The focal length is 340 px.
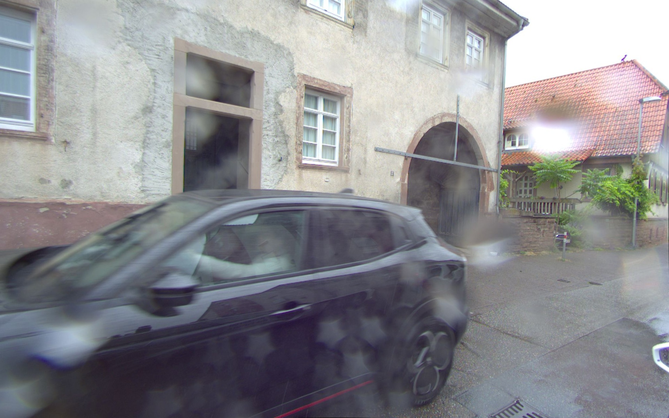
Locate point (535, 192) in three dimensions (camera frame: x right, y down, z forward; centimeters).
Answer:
(1125, -107, 1943)

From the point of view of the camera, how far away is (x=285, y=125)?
645cm

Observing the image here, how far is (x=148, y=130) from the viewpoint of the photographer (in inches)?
199

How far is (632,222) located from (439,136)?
11014 millimetres

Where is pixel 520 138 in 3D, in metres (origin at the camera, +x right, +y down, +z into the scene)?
(11.00, -4.20, 20.55)

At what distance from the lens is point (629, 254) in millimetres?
12505

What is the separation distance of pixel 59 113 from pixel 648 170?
23.8 metres

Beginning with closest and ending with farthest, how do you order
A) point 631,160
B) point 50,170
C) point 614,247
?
1. point 50,170
2. point 614,247
3. point 631,160

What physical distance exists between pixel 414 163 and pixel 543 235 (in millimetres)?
5323

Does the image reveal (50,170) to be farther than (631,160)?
No

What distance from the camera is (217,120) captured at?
294 inches

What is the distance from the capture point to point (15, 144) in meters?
4.22

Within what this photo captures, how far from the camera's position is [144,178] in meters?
5.08

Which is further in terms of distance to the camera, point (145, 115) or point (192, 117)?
point (192, 117)

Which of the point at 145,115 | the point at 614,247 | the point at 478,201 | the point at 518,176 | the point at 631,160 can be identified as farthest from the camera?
the point at 518,176

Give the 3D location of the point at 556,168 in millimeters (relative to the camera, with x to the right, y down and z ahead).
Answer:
(7911, -1508, 12337)

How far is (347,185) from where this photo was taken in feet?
24.4

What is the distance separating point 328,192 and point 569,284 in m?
5.28

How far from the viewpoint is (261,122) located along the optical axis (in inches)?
242

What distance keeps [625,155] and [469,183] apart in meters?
10.8

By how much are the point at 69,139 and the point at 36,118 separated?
1.28 feet

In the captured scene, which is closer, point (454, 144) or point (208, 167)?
point (208, 167)

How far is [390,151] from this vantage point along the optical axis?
8.11 m
